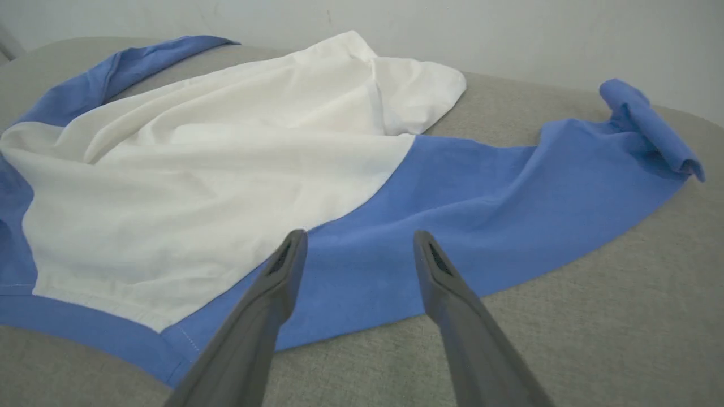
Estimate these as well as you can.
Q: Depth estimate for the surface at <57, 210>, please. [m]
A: 0.203 m
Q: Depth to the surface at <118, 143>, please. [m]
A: 0.246 m
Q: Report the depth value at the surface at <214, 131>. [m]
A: 0.232 m
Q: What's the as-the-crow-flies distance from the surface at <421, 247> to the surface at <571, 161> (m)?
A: 0.190 m
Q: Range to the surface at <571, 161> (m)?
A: 0.213 m
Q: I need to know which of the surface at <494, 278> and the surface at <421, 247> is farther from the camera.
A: The surface at <494, 278>
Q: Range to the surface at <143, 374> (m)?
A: 0.143 m
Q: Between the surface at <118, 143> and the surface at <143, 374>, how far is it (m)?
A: 0.205 m
